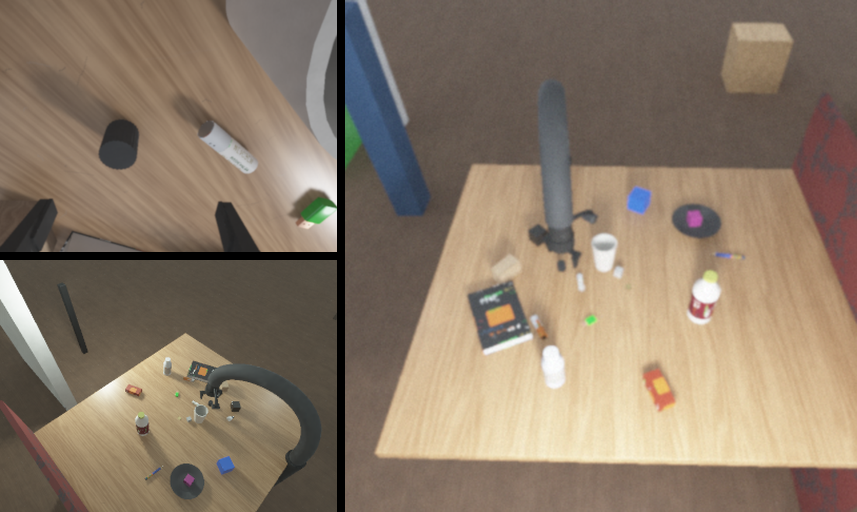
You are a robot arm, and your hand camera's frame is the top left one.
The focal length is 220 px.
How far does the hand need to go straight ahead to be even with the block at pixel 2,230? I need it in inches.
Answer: Around 1.1 inches forward.
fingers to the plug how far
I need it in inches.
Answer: My estimate: 6.9 inches.
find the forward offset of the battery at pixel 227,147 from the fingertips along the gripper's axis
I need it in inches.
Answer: About 1.7 inches.
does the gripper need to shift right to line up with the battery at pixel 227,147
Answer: Yes.
